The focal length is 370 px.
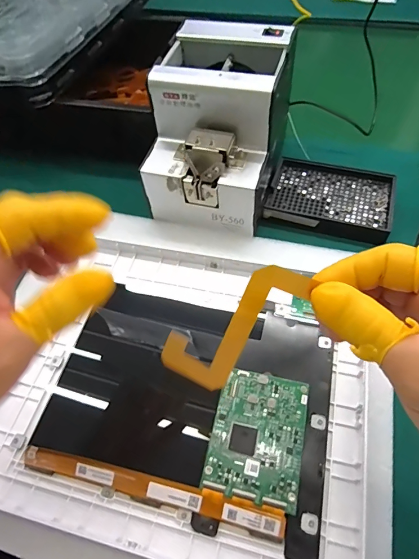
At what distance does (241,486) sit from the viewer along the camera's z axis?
0.273 metres

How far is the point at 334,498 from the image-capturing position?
274 mm

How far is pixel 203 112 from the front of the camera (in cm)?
36.7

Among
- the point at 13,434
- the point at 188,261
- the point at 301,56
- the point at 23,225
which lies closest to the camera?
the point at 23,225

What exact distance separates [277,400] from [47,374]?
8.25 inches

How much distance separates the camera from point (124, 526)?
271mm

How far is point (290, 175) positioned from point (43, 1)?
1.564 ft

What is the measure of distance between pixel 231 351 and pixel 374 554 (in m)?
0.189

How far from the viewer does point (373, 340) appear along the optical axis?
0.161m

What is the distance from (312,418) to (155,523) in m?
0.142

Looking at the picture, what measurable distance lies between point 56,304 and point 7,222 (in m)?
0.042

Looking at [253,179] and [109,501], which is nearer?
[109,501]

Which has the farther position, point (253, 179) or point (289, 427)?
point (253, 179)

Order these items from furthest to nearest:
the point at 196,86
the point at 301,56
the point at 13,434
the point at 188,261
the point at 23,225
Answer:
the point at 301,56 → the point at 188,261 → the point at 196,86 → the point at 13,434 → the point at 23,225

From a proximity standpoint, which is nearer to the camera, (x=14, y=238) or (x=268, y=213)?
(x=14, y=238)

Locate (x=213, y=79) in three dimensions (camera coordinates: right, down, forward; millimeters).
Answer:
(3, -186, 346)

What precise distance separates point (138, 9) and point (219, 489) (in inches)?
27.82

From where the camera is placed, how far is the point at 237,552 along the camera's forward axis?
260 mm

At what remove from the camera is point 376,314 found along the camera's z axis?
164 mm

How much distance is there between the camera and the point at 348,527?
262 mm

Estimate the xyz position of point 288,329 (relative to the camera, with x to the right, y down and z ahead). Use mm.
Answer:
(73, 47, 343)

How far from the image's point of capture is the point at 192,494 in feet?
0.897

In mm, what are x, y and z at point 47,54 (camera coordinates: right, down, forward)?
(-194, -269, 445)
